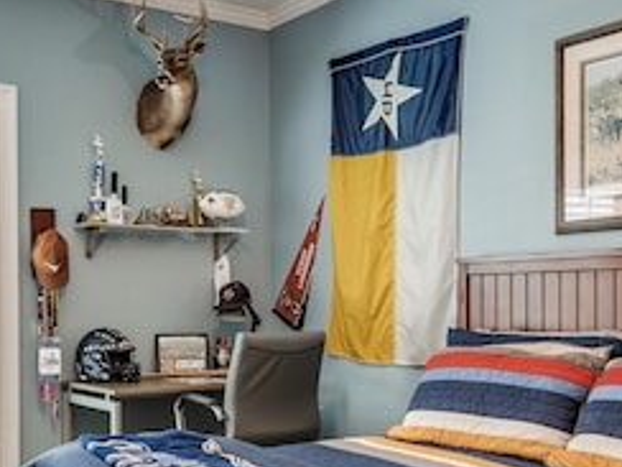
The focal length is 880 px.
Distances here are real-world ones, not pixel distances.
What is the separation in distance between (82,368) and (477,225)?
6.77 ft

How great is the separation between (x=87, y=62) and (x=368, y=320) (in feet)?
6.48

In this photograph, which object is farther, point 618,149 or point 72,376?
point 72,376

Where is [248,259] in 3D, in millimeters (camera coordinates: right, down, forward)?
(-374, 154, 5132)

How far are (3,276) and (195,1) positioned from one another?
1.87 metres

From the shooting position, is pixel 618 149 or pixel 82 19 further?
pixel 82 19

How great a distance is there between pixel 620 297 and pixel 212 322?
2.37 metres

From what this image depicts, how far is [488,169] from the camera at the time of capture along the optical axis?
3.95 meters

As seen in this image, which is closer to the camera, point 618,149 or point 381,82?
point 618,149

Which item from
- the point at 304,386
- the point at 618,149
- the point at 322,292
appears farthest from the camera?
the point at 322,292

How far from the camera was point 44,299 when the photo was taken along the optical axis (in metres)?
4.28

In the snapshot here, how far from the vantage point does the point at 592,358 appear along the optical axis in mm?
3004

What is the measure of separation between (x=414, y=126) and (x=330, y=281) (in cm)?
99

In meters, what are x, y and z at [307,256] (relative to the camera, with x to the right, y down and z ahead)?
(-0.03, 0.13, 4.92)

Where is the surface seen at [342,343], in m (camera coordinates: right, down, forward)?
(0.16, 0.58, 4.61)

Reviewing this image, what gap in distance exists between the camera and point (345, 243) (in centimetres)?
465

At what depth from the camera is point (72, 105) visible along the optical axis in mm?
4503

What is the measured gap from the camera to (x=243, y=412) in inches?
153

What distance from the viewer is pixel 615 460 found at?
257cm

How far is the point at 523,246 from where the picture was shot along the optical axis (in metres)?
3.78

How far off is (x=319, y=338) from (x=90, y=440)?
1.60m

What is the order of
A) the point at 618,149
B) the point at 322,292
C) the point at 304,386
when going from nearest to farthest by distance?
the point at 618,149 < the point at 304,386 < the point at 322,292

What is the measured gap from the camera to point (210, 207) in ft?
15.7
